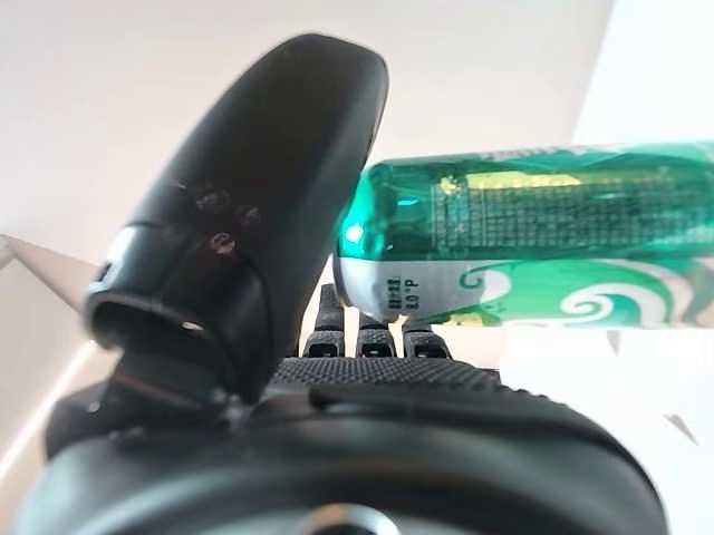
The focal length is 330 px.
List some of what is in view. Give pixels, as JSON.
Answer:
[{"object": "can", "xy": [534, 262]}]

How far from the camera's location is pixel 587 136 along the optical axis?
0.850 ft

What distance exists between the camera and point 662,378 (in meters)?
0.181
